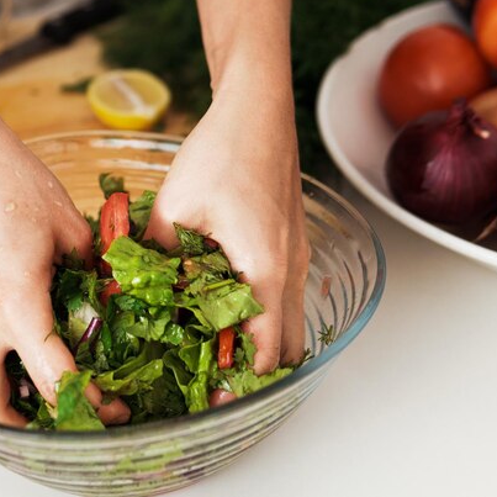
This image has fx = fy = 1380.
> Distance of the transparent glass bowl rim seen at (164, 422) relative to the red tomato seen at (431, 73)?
That's roughly 39.7 centimetres.
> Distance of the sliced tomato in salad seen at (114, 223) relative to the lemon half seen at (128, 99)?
That's roughly 33.4 centimetres.
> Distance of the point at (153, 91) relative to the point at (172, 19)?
That's roughly 9.1 centimetres.
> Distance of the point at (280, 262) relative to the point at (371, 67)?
That's roughly 34.2 centimetres.
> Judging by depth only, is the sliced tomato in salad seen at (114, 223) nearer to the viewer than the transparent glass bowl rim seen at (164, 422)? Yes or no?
No
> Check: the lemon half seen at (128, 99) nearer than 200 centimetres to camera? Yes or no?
Yes
